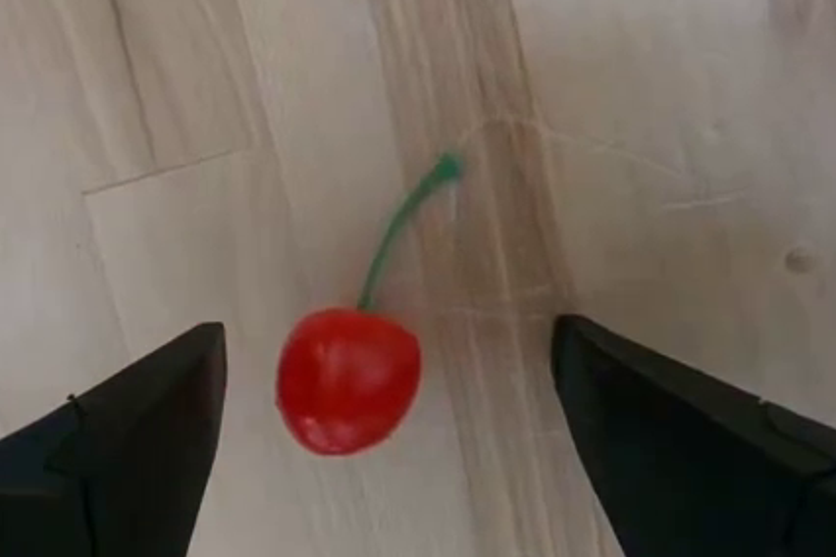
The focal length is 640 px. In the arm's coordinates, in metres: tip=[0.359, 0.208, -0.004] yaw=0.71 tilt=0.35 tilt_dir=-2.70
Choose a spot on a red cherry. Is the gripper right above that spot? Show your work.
Red cherry: pixel (350, 369)
Spot straight below the gripper: (389, 346)
Offset right in the picture ≈ -0.004 m
Offset up in the picture ≈ 0.000 m
Picture right, in the arm's axes = (cos(yaw), sin(yaw)) = (cos(0.71), sin(0.71)) = (0.758, 0.652)
Picture up, in the arm's axes = (-sin(yaw), cos(yaw)) = (-0.652, 0.758)
Move = offset right × picture right + offset up × picture up = -0.004 × (0.758, 0.652) + 0.000 × (-0.652, 0.758) = (-0.003, -0.003) m
New position = tip + move = (0.359, 0.208) + (-0.003, -0.003) = (0.356, 0.205) m
Distance to move = √((-0.003)² + (-0.003)²) = 0.004 m
Lined up (within 0.02 m)? 0.004 < 0.02, so yes
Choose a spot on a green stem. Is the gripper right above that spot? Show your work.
Green stem: pixel (446, 173)
Spot straight below the gripper: (389, 346)
Offset right in the picture ≈ 0.008 m
Offset up in the picture ≈ 0.030 m
Picture right, in the arm's axes = (cos(yaw), sin(yaw)) = (cos(0.71), sin(0.71)) = (0.758, 0.652)
Picture up, in the arm's axes = (-sin(yaw), cos(yaw)) = (-0.652, 0.758)
Move = offset right × picture right + offset up × picture up = 0.008 × (0.758, 0.652) + 0.030 × (-0.652, 0.758) = (-0.013, 0.028) m
New position = tip + move = (0.359, 0.208) + (-0.013, 0.028) = (0.346, 0.236) m
Distance to move = √((-0.013)² + 0.028²) = 0.031 m
Lined up (within 0.02 m)? 0.031 ≥ 0.02, so no
